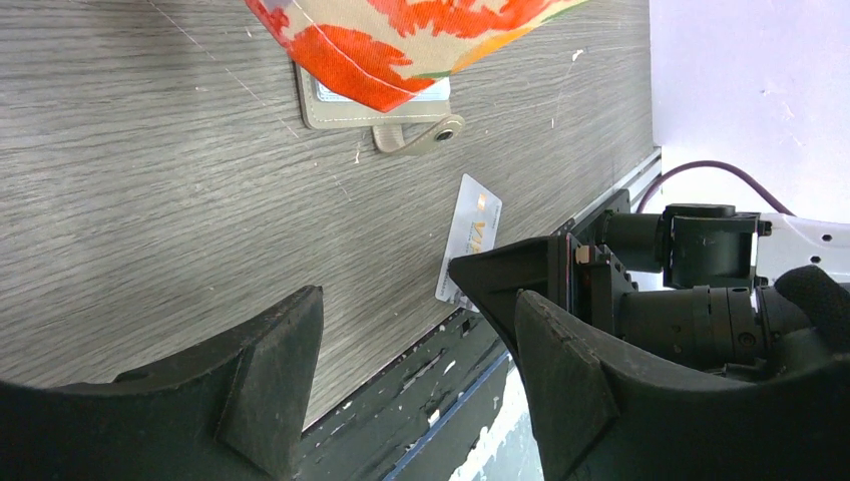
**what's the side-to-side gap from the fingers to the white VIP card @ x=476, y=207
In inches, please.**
1.5 in to the right.

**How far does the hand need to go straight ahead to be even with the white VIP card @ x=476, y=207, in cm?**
13.1 cm.

